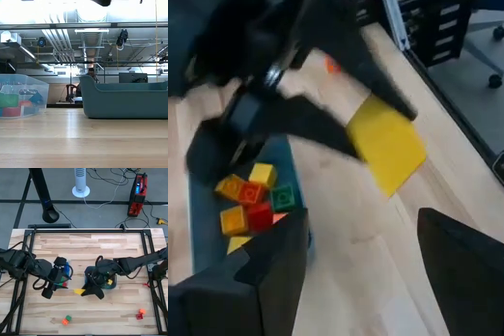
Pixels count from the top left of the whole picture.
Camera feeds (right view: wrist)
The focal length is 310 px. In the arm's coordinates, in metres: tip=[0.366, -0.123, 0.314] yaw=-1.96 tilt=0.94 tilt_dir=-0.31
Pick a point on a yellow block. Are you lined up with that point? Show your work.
Yellow block: at (386, 143)
Spot straight below the gripper: (377, 328)
Error right in the image ≈ 0.013 m
Error up in the image ≈ 0.052 m
Image right, in the arm's axes = (cos(yaw), sin(yaw)) = (cos(-1.96), sin(-1.96)) = (-0.379, -0.925)
Image up, in the arm's axes = (-sin(yaw), cos(yaw)) = (0.925, -0.379)
Move = error right × image right + error up × image up = 0.013 × (-0.379, -0.925) + 0.052 × (0.925, -0.379) = (0.043, -0.032) m
New position = tip + move = (0.366, -0.123) + (0.043, -0.032) = (0.409, -0.155) m
Distance to move = √(0.043² + (-0.032)²) = 0.054 m
Lined up (within 0.02 m)? 0.054 ≥ 0.02, so no
